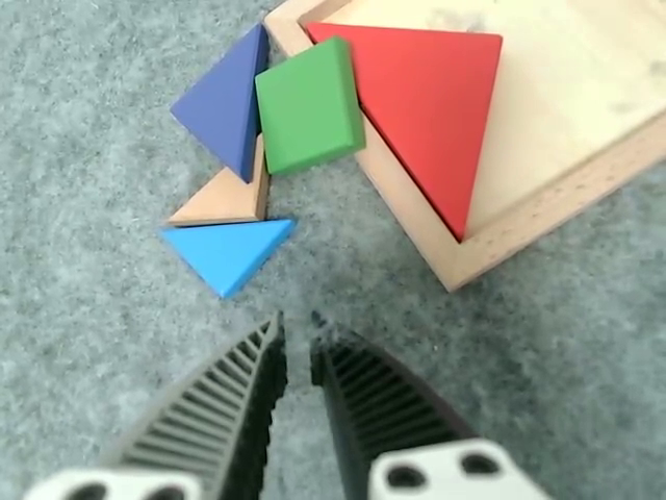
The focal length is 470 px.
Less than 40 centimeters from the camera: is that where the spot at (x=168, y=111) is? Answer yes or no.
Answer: yes
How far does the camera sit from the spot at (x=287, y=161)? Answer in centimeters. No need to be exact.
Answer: 16 centimeters
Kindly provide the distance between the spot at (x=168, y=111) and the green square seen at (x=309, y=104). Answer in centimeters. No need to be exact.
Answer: 7 centimeters
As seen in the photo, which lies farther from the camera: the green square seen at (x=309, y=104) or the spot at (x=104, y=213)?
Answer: the spot at (x=104, y=213)
